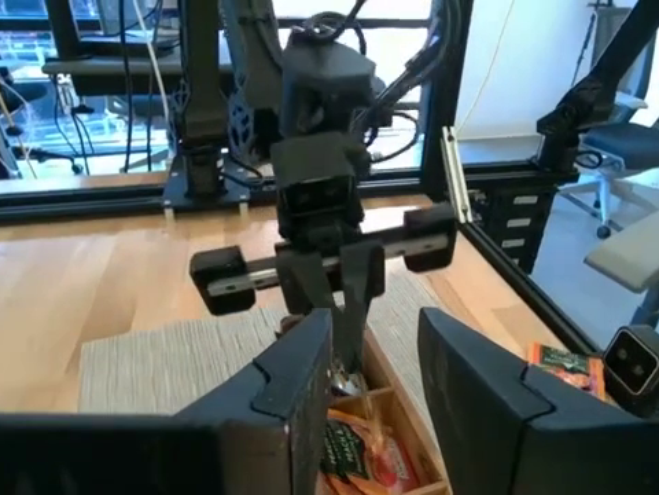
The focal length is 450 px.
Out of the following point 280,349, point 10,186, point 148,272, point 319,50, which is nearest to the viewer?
point 280,349

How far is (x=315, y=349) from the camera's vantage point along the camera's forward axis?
0.264 feet

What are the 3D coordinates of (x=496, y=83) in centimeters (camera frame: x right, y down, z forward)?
(111.6, -109.6, 294.8)

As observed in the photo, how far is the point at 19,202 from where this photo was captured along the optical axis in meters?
0.66

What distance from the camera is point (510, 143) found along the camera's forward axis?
313.1cm

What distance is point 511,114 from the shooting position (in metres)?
3.12

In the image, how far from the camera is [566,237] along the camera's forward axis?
6.928 feet

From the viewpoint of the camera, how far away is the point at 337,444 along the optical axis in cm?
27.7

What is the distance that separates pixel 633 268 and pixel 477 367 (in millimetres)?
751

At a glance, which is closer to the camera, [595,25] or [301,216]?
[301,216]

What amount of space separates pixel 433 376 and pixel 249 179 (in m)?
0.64

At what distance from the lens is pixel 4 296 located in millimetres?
490

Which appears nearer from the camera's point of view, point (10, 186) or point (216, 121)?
point (216, 121)

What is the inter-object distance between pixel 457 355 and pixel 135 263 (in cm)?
54.0

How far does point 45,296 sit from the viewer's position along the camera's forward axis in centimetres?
49.2

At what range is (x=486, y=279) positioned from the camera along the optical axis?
0.54 metres

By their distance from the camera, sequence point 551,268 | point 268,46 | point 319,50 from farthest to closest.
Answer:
point 551,268 → point 268,46 → point 319,50

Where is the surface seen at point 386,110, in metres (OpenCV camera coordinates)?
(0.085, -0.203, 0.663)

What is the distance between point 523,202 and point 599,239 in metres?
1.61

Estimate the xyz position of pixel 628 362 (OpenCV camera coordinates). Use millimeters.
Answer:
(257, 99, 373)

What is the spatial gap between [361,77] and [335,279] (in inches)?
5.81

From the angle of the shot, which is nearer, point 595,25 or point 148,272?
point 148,272

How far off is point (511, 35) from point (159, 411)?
3151 mm
